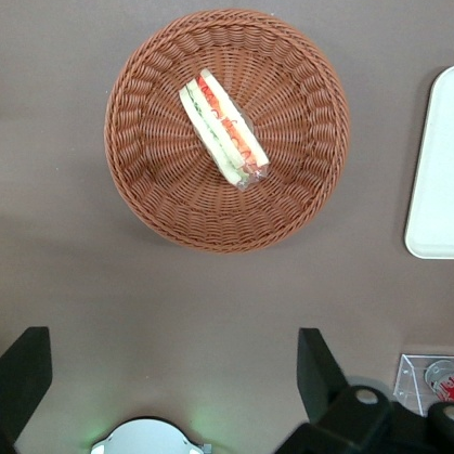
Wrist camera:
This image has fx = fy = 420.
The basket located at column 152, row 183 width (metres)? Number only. 0.291
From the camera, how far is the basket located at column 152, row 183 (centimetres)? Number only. 55.8
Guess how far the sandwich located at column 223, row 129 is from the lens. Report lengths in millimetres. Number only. 459
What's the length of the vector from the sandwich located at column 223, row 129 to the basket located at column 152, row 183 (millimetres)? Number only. 145
